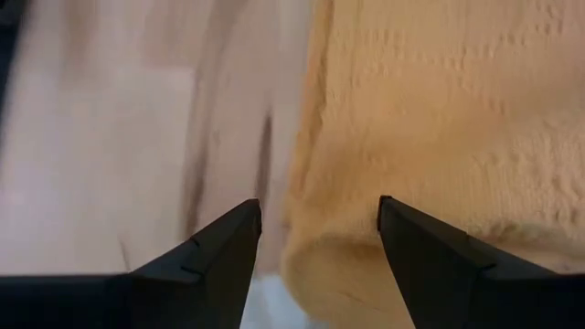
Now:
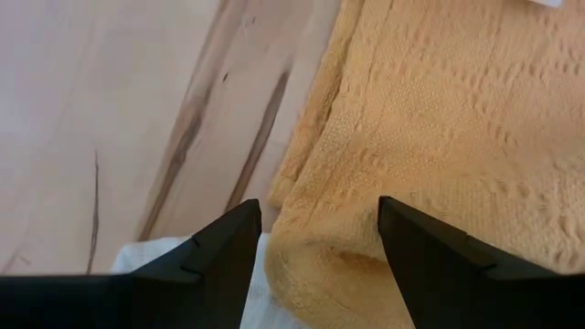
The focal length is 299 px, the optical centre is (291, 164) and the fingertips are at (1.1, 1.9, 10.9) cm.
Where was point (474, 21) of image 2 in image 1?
[441, 8]
